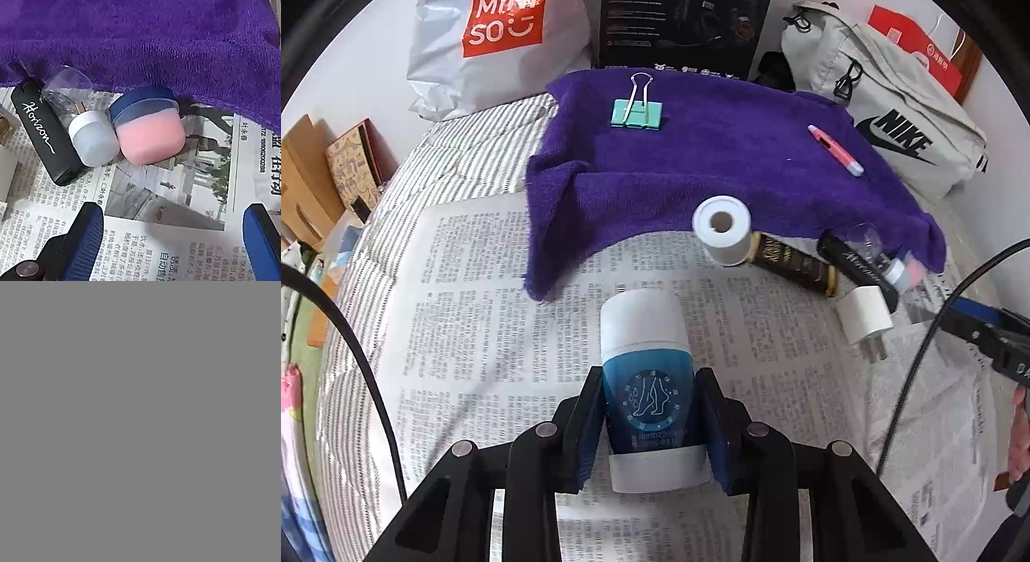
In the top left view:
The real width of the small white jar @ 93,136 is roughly 2.2 cm.
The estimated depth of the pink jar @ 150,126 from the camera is 15.2 cm.
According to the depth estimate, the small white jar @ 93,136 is 15.0 cm from the camera.
